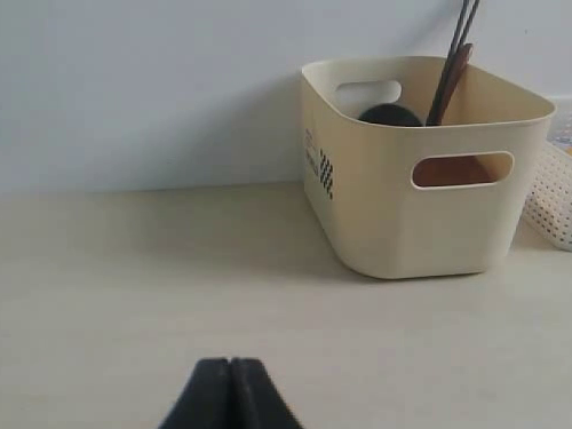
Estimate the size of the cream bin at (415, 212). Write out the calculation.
Actual size ≈ 23.4 cm
Edges: (303, 170), (534, 163)
Size in the image = √((534 - 303)² + (170 - 163)²) = 231 px
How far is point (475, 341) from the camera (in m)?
0.428
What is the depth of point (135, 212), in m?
0.641
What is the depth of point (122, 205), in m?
0.657
